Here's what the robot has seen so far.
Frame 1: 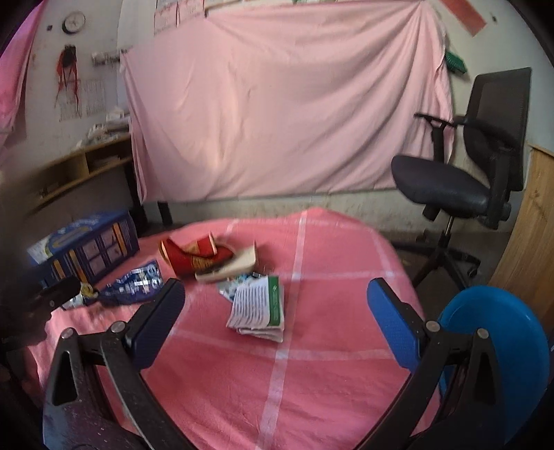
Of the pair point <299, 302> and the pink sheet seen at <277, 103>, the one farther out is the pink sheet seen at <277, 103>.
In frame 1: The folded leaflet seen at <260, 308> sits 17.3 centimetres from the camera.
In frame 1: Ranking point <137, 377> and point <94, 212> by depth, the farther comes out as point <94, 212>.
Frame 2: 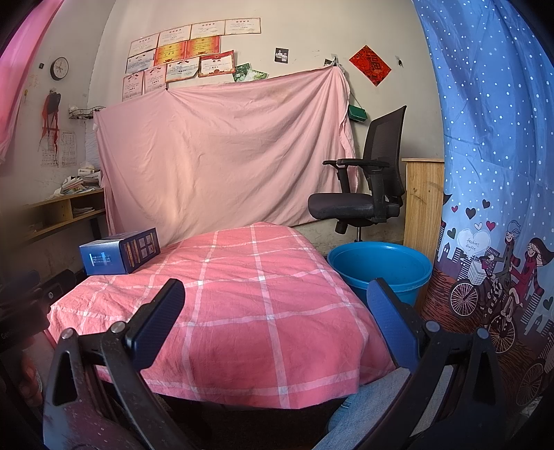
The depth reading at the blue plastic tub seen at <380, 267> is 55.3 centimetres.
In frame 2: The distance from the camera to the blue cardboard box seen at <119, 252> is 35.0 centimetres.
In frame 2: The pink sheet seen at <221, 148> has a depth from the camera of 133.3 centimetres.
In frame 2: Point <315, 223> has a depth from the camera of 153.2 centimetres.
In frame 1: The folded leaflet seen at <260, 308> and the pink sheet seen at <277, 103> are 102.2 centimetres apart.
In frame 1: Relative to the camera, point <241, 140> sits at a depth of 106.6 centimetres.
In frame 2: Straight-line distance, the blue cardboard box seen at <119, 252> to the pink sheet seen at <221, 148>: 112.5 centimetres.
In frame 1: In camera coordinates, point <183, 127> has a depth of 106.0 centimetres.
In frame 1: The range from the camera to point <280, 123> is 99.4 centimetres.
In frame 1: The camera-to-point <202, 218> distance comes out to 139.8 centimetres.
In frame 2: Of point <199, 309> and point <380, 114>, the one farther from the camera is point <380, 114>.
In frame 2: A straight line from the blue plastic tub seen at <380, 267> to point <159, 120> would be 155.0 centimetres long.
